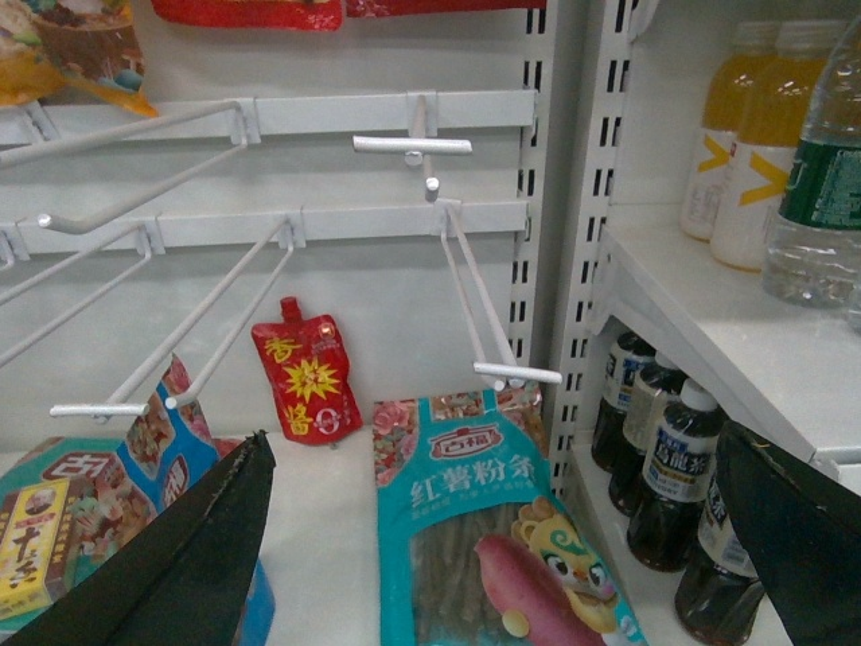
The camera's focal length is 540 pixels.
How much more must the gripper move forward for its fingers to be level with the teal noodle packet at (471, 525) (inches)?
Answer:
9.9 inches
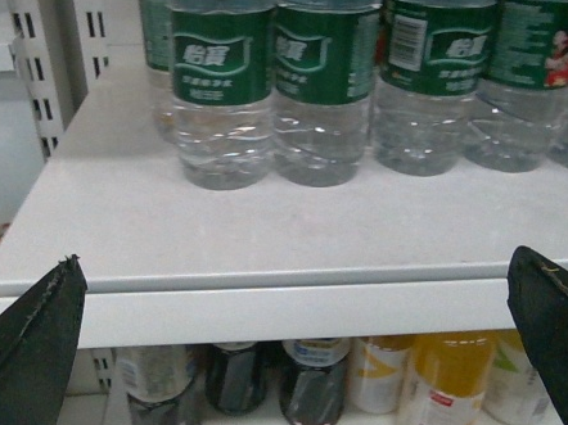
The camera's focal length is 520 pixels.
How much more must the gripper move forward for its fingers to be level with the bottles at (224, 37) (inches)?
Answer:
8.3 inches
